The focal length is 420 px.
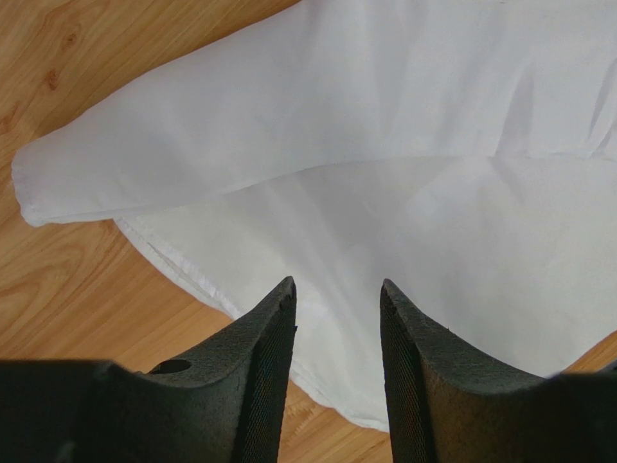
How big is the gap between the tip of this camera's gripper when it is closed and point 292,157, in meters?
0.117

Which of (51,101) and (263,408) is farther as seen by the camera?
(51,101)

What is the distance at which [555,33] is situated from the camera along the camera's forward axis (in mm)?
233

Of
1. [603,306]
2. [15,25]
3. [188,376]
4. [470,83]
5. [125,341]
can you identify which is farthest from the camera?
[603,306]

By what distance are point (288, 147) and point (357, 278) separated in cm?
10.2

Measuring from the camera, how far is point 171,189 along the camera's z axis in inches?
9.13

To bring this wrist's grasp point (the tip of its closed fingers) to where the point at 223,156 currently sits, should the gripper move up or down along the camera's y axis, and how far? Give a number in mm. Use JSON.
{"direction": "up", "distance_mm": 61}

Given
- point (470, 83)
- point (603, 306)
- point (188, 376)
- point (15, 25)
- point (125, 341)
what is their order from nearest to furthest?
1. point (188, 376)
2. point (15, 25)
3. point (470, 83)
4. point (125, 341)
5. point (603, 306)

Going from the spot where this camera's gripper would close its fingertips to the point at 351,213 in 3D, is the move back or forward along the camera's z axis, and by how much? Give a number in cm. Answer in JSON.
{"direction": "forward", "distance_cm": 11.6}

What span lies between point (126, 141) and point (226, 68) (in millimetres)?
63

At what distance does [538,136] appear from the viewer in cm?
25.8

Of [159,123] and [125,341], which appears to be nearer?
[159,123]

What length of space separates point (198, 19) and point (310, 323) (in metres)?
0.198

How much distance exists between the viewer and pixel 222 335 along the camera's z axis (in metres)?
0.094

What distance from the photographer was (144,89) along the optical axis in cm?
21.4

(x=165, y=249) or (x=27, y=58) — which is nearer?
(x=27, y=58)

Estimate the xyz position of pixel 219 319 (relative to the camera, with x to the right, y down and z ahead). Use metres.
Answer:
(-0.059, 0.059, 0.284)

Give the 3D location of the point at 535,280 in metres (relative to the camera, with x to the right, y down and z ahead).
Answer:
(0.176, 0.038, 0.309)

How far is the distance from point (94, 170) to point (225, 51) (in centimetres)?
9.1

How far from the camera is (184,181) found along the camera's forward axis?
0.231m

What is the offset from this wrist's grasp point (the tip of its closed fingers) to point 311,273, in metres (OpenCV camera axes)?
(-0.008, 0.008, 0.130)

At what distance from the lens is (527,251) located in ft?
0.971

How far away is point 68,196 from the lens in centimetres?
22.2

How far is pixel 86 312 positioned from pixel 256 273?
4.24 inches

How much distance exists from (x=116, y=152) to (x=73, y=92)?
3.6 centimetres

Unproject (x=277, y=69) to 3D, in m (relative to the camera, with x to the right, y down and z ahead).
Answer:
(-0.016, -0.086, 0.223)

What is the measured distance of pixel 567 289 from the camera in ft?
1.042
